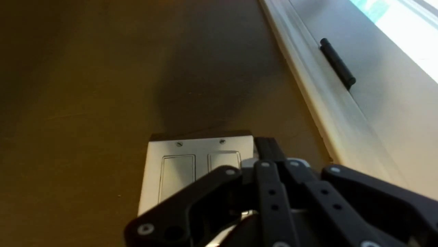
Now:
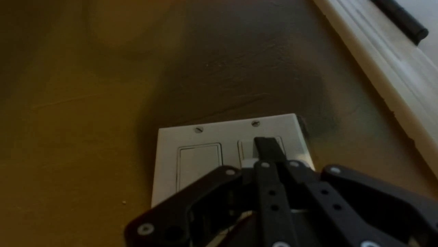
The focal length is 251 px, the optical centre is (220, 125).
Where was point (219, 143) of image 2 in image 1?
[194, 155]
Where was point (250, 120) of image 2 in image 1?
[218, 139]
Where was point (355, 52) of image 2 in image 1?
[303, 91]
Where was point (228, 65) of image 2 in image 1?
[206, 94]
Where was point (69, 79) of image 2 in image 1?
[75, 97]
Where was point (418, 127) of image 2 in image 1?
[336, 150]
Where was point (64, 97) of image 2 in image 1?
[71, 112]
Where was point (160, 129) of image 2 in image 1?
[149, 142]
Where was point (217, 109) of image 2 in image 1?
[194, 129]
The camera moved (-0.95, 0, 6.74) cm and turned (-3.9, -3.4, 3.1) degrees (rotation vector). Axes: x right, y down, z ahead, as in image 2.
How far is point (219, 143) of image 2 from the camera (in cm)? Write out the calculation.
Same point in image 1: (194, 155)
Lens distortion: small
Without the rotation = (194, 155) rotated by (3.9, 3.4, -3.1) degrees = (210, 139)
Shift in x = 210 - 219 = -9 px, too small to triangulate
Depth by eye ≈ 19.5 cm
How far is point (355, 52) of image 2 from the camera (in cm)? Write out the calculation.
Same point in image 1: (303, 91)
Lens distortion: small
Without the rotation = (303, 91) rotated by (3.9, 3.4, -3.1) degrees = (319, 67)
Shift in x = 319 - 355 = -36 px
Pixels from centre = 319 - 220 = 99 px
Depth = (focal length * move right - pixels from centre * move ahead) / shift = (251 * (-0.95) - 99 * 6.74) / (-36) = (-238.45 - 667.26) / (-36) = -905.71 / (-36) = 25.2 cm
